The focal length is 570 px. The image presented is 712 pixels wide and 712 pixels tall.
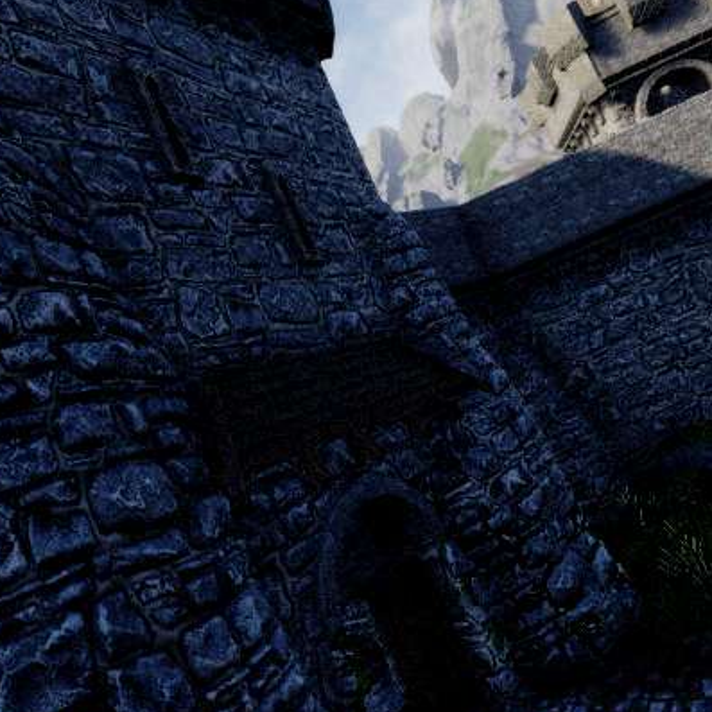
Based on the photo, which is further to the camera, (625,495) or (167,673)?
(625,495)

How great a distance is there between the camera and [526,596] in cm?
1019

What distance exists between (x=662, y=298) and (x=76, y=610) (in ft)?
59.7

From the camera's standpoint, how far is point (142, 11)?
370 inches

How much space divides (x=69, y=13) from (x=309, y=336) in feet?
18.9

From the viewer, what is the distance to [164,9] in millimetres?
9848

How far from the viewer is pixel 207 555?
18.4 ft

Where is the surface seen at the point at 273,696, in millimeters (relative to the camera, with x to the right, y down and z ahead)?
(-764, 3148, 5248)

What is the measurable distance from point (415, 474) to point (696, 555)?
6923mm

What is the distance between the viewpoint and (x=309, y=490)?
26.2 feet

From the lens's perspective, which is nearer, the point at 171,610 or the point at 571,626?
the point at 171,610

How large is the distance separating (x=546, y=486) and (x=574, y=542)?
1.27 meters

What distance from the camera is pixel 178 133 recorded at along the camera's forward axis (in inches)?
343

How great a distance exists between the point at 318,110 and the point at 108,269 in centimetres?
759

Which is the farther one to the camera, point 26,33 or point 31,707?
point 26,33

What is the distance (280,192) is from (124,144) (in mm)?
2861

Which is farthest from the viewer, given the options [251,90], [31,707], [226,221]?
[251,90]

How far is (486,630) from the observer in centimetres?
950

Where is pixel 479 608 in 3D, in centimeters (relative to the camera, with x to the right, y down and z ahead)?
(206, 422, 954)

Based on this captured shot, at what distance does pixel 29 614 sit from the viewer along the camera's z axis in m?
4.34

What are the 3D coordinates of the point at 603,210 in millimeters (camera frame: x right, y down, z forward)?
(7610, -4461, 17862)

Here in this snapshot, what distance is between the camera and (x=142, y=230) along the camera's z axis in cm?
760

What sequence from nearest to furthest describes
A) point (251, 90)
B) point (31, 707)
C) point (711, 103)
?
point (31, 707), point (251, 90), point (711, 103)
